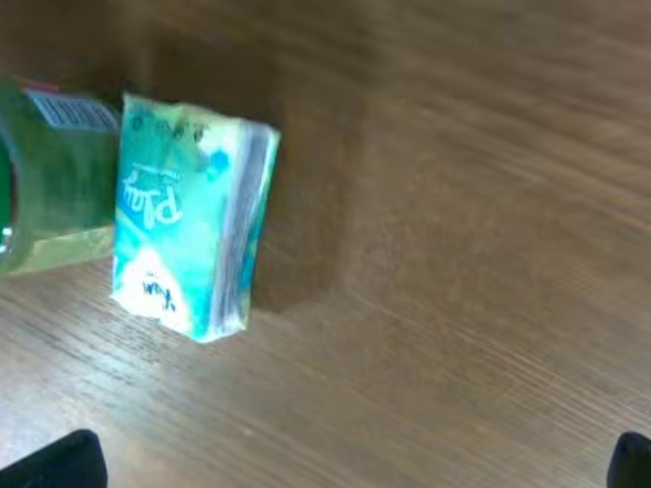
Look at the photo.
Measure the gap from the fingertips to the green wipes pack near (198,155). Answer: Around 107 millimetres, I'd say.
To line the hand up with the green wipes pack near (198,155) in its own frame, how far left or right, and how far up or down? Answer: It's 48 millimetres to the left and 40 millimetres up in the gripper's frame.
